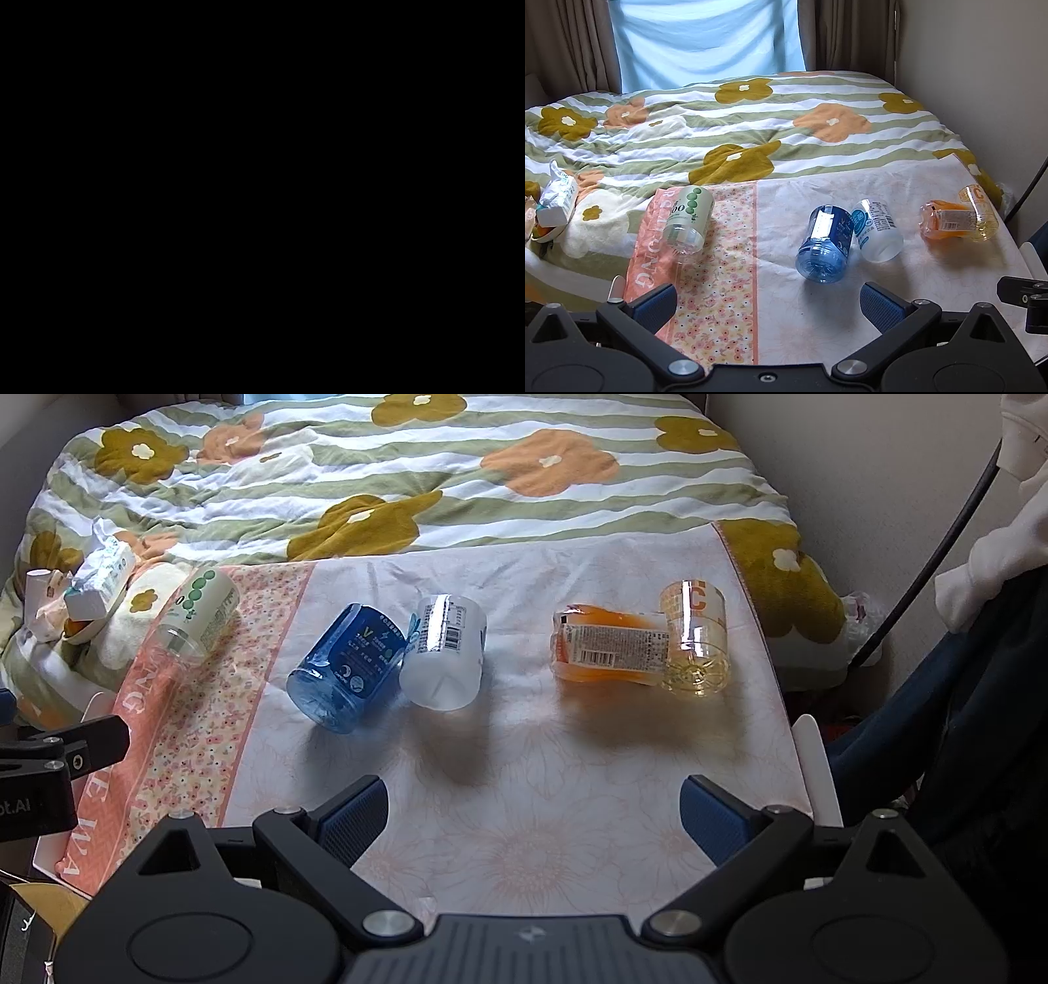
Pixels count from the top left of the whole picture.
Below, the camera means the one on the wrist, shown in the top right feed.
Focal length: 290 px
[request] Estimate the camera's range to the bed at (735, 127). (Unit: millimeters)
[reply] About 1011 millimeters.
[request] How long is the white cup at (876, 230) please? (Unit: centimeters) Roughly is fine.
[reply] About 9 centimeters.
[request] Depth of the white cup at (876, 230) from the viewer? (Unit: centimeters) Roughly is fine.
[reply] About 34 centimeters.
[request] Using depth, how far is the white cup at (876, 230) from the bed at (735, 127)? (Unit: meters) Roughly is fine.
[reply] About 0.80 meters.
